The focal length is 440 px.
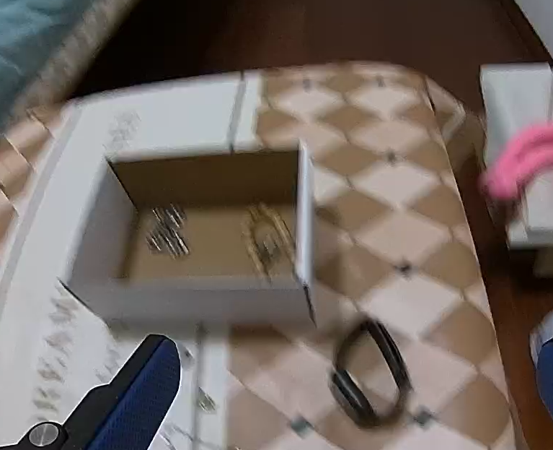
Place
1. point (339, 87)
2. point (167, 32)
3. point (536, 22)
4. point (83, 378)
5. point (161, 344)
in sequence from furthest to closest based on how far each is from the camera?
1. point (167, 32)
2. point (536, 22)
3. point (339, 87)
4. point (83, 378)
5. point (161, 344)

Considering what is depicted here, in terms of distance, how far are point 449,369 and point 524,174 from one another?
48.6 centimetres

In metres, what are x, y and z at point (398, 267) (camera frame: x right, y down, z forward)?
(0.095, 0.034, 0.339)

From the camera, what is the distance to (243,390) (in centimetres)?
30.4

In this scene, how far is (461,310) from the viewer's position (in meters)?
0.307

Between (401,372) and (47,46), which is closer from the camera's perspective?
(401,372)

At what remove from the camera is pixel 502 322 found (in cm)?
71.7

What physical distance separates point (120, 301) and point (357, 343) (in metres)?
0.176

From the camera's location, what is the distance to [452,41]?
49.54 inches

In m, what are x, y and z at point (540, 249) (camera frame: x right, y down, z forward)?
(0.431, 0.043, 0.640)

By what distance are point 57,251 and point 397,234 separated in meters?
0.322

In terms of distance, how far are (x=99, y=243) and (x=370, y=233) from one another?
225mm

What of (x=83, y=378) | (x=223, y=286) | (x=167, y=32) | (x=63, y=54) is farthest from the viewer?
(x=167, y=32)

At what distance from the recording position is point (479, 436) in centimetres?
24.8

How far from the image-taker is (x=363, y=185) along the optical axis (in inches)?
15.44

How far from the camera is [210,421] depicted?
293 mm

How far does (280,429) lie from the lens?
11.17 inches

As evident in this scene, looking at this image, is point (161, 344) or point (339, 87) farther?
point (339, 87)

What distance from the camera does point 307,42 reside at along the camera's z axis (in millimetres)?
1326

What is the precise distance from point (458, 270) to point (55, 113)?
52.6 cm

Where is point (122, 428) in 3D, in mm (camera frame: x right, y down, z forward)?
(-33, 41, 81)

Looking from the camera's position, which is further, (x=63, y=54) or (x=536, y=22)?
(x=536, y=22)

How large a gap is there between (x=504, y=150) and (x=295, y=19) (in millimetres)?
1000
